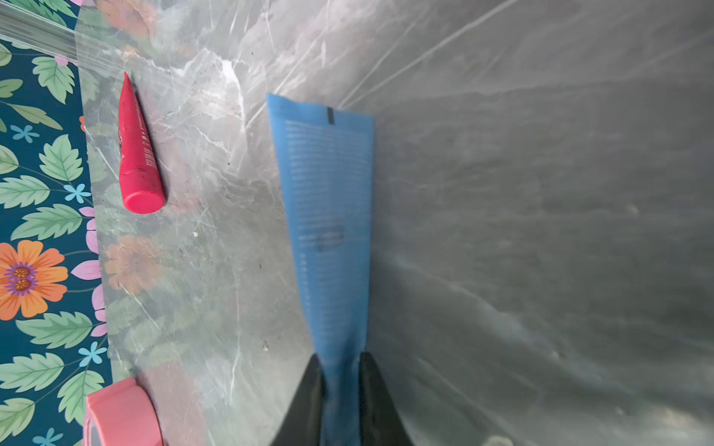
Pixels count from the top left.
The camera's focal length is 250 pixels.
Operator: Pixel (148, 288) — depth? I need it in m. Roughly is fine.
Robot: about 0.26 m
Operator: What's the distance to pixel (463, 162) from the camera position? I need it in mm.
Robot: about 86 mm
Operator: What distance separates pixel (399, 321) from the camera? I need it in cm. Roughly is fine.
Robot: about 10 cm
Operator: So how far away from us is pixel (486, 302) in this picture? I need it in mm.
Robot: about 84 mm
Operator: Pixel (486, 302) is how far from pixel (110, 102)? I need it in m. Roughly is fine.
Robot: about 0.45 m
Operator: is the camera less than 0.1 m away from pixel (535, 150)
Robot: yes
